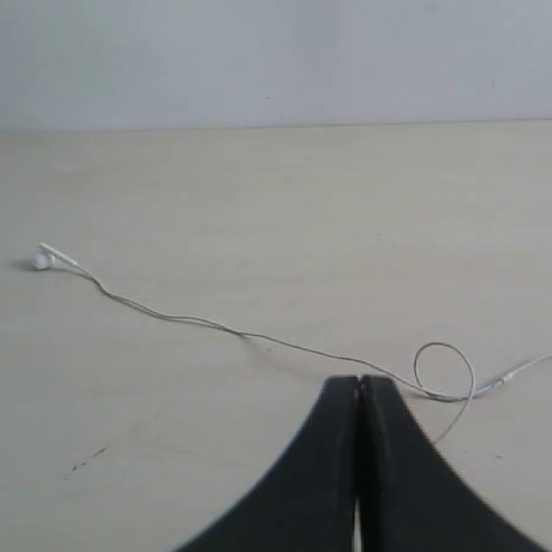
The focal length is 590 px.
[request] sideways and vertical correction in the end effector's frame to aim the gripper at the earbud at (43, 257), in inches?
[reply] left: 9.6 in, down: 3.4 in
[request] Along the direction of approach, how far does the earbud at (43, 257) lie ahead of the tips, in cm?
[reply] 32.7 cm
